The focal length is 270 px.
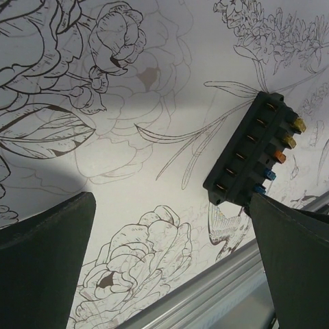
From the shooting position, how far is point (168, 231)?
0.756 ft

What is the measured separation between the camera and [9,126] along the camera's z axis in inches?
4.57

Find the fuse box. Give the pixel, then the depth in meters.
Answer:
(246,154), 0.217 meters

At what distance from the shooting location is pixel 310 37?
0.757 ft

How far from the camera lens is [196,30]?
153 mm

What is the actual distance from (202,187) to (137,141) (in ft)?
0.297

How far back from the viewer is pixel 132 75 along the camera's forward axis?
14.1 cm

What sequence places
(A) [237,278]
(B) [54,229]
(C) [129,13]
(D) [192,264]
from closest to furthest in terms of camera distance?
(B) [54,229]
(C) [129,13]
(D) [192,264]
(A) [237,278]

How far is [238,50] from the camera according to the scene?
0.181 meters

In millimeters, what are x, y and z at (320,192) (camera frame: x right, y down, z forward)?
(298, 53, 498)

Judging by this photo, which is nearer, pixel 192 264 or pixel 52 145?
pixel 52 145

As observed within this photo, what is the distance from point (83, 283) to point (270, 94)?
0.208 meters

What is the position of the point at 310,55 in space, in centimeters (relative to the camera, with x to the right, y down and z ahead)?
(13.6, -10.2, 24.3)

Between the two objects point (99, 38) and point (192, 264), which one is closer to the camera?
point (99, 38)

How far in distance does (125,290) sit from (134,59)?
0.617ft

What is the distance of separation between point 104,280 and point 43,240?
12.7cm

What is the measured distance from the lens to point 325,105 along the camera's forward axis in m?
0.320

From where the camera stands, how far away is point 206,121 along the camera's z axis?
0.639 ft
